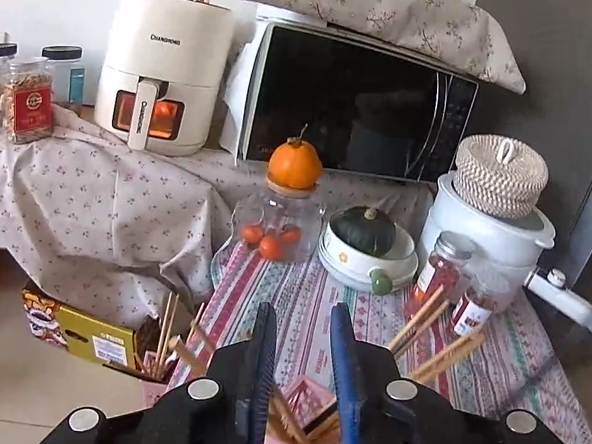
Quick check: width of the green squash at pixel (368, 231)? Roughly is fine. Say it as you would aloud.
Four inches.
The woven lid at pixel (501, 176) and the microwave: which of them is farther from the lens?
The microwave.
